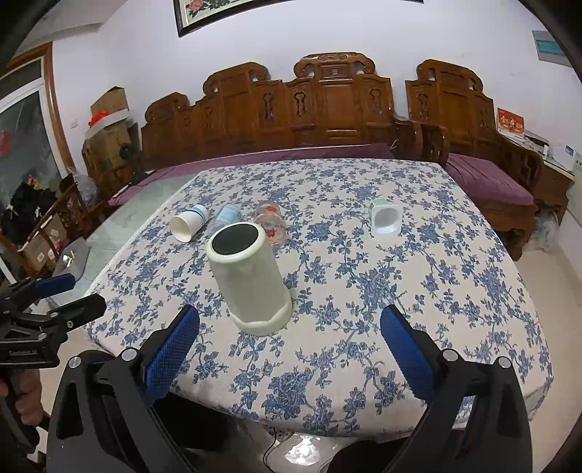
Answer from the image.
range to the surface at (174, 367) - 8.0 cm
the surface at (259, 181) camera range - 69.8 cm
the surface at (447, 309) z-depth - 26.1 cm
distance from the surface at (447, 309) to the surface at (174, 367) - 34.1 cm
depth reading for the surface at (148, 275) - 42.1 cm
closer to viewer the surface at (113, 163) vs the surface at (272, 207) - the surface at (272, 207)
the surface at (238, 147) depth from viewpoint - 149.3 cm
